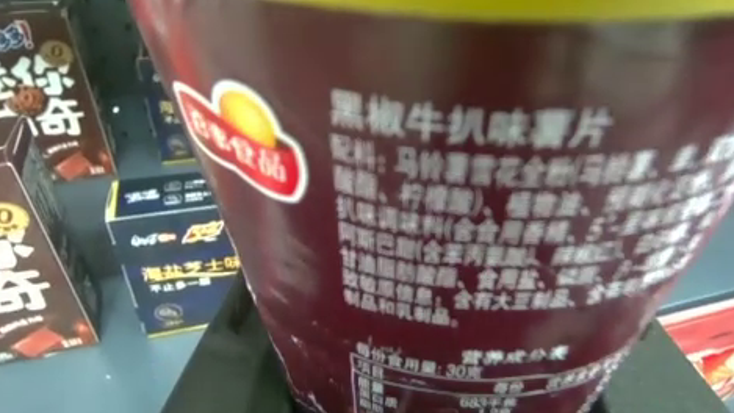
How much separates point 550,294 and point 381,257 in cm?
1.6

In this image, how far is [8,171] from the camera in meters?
0.23

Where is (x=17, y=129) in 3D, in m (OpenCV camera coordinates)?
(-0.166, -0.037, 0.244)

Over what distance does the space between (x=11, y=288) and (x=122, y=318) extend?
8.0 centimetres

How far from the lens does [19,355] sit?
0.31 metres

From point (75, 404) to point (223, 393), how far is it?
0.28 metres

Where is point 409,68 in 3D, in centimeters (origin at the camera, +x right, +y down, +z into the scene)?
(0.3, -0.9, 3.4)

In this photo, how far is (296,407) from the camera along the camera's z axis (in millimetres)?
81

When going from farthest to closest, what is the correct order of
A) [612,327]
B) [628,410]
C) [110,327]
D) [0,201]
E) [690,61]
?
[110,327]
[0,201]
[628,410]
[612,327]
[690,61]

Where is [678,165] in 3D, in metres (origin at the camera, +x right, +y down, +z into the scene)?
(0.024, -0.003, 0.039)

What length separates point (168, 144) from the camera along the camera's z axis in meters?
0.45

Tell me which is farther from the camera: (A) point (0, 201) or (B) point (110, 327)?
(B) point (110, 327)

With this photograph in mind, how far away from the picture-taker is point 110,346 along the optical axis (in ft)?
1.07

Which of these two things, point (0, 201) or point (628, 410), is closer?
point (628, 410)

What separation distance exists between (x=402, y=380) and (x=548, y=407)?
0.02 m

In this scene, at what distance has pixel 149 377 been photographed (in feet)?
1.03

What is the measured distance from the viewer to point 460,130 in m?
0.04

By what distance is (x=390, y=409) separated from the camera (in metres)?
0.07

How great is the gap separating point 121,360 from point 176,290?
6.1cm

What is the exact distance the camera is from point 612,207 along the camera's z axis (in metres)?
0.04

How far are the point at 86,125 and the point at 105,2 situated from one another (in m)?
0.10

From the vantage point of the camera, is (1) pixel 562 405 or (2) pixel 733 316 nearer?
(1) pixel 562 405

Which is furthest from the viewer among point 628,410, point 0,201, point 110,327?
point 110,327
